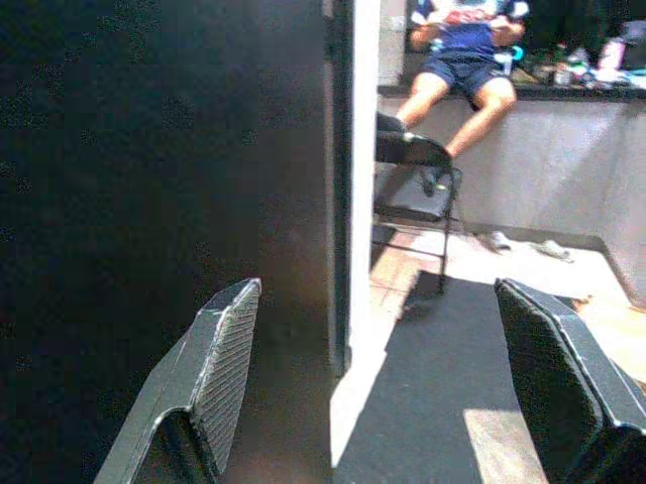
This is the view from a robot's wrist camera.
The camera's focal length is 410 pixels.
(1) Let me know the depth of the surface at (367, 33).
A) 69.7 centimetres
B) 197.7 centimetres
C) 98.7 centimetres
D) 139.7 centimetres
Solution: C)
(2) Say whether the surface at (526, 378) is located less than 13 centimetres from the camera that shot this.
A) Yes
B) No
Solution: A)
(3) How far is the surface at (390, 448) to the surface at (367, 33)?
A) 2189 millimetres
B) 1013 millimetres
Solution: B)
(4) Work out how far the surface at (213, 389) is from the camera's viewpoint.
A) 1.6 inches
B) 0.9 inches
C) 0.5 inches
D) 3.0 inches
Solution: D)
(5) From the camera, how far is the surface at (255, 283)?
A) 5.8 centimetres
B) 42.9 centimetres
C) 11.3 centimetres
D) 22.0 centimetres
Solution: C)
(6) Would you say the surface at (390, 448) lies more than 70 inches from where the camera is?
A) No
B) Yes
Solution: A)
